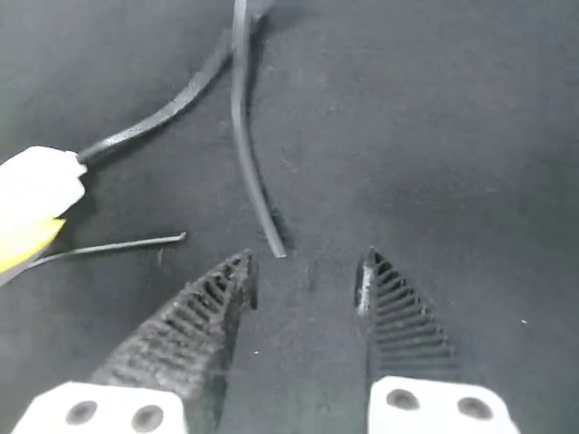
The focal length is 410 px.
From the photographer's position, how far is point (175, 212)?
0.201m

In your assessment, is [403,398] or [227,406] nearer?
[403,398]

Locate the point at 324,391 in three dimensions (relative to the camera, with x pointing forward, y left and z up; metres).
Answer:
(0.197, -0.019, -0.087)

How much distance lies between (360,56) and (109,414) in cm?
16.9

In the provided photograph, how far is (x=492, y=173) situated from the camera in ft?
0.601

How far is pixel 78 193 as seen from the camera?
194 millimetres

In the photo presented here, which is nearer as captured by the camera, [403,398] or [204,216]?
[403,398]

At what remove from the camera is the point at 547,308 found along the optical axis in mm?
183

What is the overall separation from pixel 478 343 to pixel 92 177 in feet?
0.653

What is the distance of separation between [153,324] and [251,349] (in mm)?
113

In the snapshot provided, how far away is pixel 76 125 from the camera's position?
0.204m

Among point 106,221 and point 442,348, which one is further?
point 106,221

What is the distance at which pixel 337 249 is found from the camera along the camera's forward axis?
0.193m

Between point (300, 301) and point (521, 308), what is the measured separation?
99 millimetres

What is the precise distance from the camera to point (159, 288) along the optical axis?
8.00 inches

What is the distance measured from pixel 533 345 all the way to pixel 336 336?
0.288 ft

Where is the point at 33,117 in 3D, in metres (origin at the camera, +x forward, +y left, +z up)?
(0.206, 0.125, 0.047)

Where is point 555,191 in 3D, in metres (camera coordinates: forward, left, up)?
(0.181, -0.119, 0.008)

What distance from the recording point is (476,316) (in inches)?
7.38

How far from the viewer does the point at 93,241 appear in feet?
0.675

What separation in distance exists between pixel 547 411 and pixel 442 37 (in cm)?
17.5
